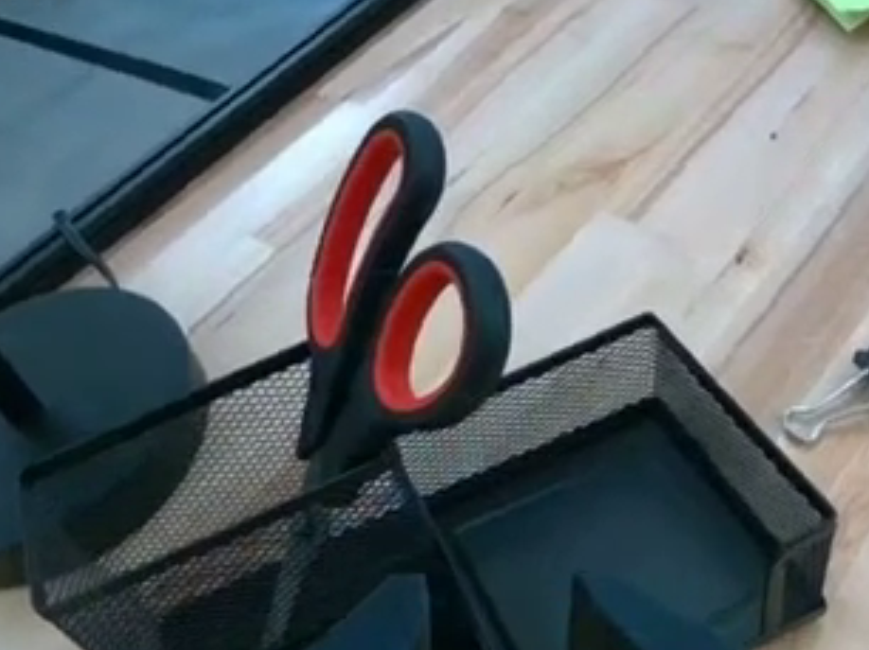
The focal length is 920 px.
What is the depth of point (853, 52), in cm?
46.7
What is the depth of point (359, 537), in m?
0.26
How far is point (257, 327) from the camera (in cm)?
43.6
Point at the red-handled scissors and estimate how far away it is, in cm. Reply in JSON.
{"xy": [373, 290], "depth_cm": 22.6}
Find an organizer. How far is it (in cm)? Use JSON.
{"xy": [614, 475], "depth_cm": 33.8}
